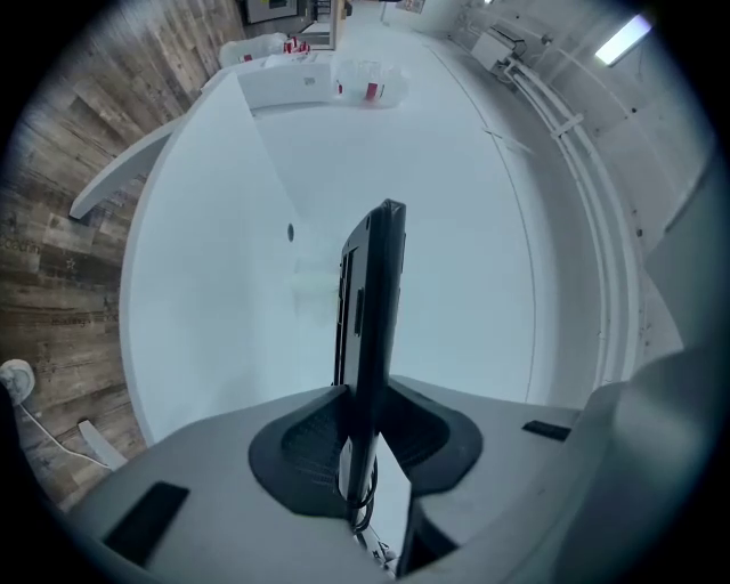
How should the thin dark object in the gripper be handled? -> Keep a steady but gentle grip on it and lower it slowly so it doesn't slip or knock against anything.
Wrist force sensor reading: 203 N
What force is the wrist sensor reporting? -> The wrist sensor is reporting 203 N.
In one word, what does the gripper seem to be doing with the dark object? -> Holding
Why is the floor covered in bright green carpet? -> The floor isn't green carpet; it has a brownish-grey wood-plank look.
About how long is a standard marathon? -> About 42 kilometres
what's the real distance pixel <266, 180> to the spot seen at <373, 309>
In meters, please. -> roughly 0.484 m
